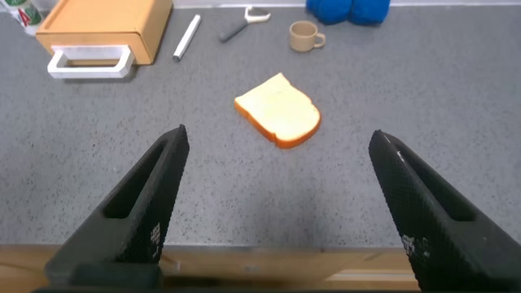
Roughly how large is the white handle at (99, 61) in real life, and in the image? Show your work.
Actual size: about 15.3 cm
Opposite edges: (49, 62), (133, 61)
Apparent size = sqrt((133 - 49)^2 + (62 - 61)^2) = 84 px
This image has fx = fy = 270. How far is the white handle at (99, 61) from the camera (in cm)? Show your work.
Distance = focal length * actual size / apparent size = 270 * 15.3 / 84 = 49.2 cm
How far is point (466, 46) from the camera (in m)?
0.54
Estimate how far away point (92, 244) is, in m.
0.07
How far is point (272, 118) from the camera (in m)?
0.43
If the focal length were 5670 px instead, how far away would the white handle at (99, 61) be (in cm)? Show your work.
Distance = focal length * actual size / apparent size = 5670 * 15.3 / 84 = 1032.8 cm
